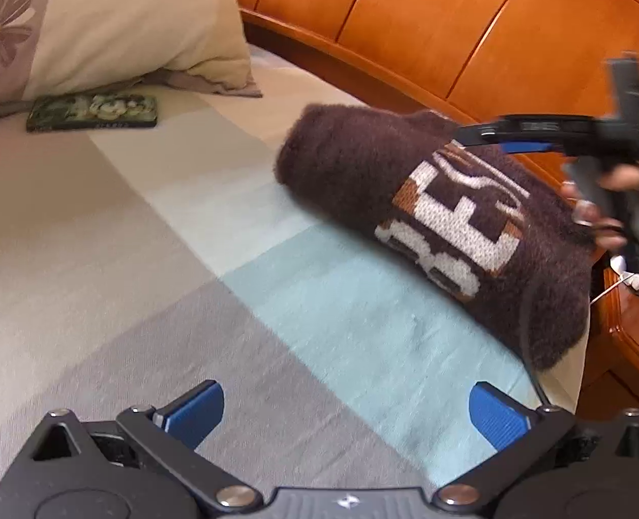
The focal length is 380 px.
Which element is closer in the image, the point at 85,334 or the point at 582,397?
the point at 85,334

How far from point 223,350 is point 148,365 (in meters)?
0.044

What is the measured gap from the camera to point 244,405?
0.602 ft

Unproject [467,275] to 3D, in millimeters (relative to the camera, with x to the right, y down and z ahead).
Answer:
(114, 11, 277)

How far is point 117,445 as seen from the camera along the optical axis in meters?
0.081

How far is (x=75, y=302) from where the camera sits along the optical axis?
0.598 ft

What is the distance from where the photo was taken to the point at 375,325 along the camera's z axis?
0.837 ft

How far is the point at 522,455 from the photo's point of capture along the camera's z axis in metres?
0.061

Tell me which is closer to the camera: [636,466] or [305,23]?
[636,466]

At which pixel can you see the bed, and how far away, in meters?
(98, 268), 0.203 meters

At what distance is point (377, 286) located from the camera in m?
0.283

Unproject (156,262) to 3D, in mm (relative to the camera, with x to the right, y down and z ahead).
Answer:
(-103, 0, 224)

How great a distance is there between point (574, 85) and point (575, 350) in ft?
1.385

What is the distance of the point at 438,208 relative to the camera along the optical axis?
275 millimetres

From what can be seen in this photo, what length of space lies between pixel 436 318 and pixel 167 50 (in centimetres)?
46.0

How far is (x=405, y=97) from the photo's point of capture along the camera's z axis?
621 mm

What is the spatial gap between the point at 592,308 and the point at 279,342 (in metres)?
0.480

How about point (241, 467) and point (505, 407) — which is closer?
point (505, 407)
